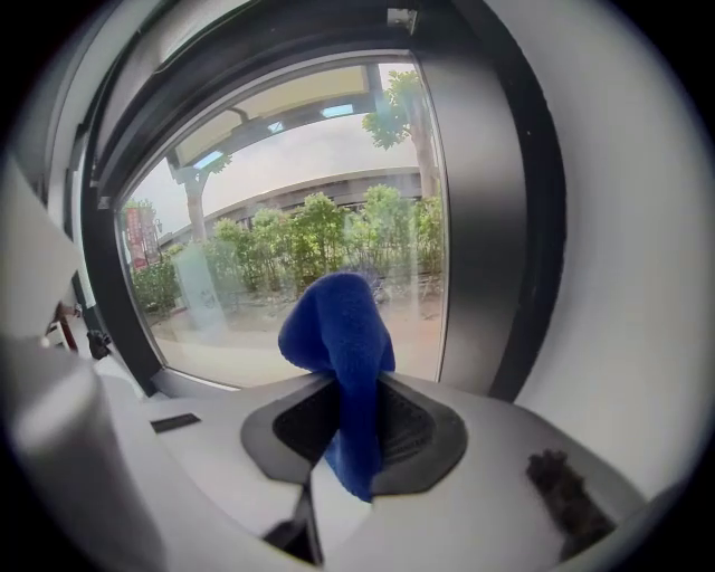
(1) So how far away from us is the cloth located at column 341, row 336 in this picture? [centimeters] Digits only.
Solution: 9.4
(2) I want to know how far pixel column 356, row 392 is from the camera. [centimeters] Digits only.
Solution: 8.3
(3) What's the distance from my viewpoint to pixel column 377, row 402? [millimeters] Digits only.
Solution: 84
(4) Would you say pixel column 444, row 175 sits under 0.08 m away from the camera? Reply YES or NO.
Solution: NO
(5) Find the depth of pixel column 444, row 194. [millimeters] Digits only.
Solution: 167
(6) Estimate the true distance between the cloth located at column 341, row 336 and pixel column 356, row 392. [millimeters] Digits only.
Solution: 32
